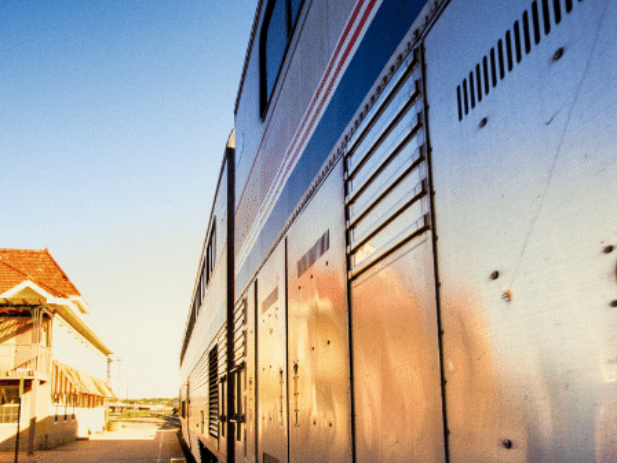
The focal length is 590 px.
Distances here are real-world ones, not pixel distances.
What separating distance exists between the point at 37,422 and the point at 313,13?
21.9 metres

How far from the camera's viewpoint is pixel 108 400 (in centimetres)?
4861

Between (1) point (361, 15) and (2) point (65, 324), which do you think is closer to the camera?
(1) point (361, 15)

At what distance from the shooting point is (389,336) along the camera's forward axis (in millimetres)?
2086

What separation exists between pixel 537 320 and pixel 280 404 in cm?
273

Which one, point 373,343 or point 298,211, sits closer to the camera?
point 373,343

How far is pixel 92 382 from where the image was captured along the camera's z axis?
3252cm

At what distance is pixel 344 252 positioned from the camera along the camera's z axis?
2.69 metres

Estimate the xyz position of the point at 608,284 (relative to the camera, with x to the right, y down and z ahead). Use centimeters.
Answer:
(60, 11, 113)

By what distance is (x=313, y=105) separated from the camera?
3.34 metres

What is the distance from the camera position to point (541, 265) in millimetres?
1323

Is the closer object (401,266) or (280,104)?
(401,266)

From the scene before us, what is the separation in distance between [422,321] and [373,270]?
0.48 meters

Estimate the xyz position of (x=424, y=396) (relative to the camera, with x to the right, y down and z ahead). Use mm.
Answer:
(370, 521, 1796)

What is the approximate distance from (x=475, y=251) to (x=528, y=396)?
0.44 m

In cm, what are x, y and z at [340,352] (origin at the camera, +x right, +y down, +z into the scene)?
(15, 55, 262)

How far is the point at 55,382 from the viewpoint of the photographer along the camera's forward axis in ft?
77.1

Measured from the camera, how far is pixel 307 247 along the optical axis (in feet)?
11.0

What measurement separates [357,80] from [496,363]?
1.58 meters

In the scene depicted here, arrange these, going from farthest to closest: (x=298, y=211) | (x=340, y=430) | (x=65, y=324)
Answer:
(x=65, y=324) > (x=298, y=211) > (x=340, y=430)

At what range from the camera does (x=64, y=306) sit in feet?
78.9

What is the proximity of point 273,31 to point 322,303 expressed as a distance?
105 inches

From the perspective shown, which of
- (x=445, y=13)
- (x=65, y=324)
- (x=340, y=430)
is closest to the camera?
(x=445, y=13)
